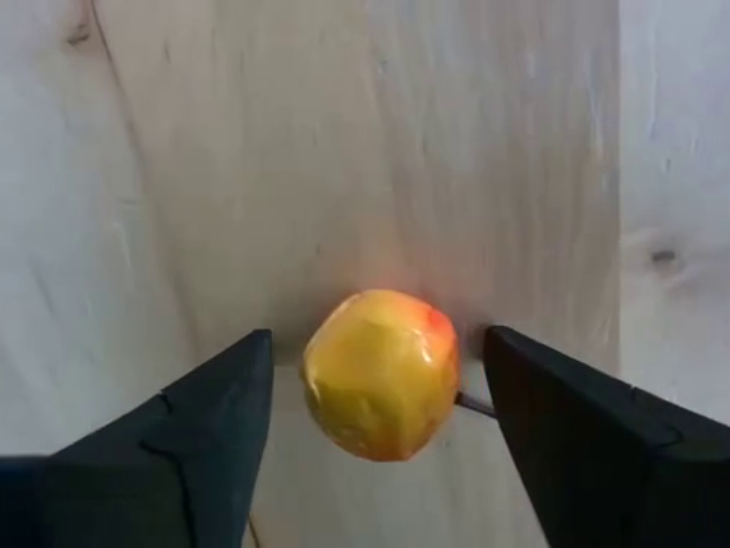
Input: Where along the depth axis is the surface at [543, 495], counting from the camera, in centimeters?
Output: 9cm
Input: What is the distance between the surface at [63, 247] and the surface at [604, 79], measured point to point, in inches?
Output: 4in
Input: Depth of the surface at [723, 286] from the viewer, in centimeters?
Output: 11cm
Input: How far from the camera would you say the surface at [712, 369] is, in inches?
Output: 5in
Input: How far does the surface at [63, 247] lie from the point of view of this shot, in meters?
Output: 0.10m
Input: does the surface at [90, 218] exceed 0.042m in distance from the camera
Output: yes
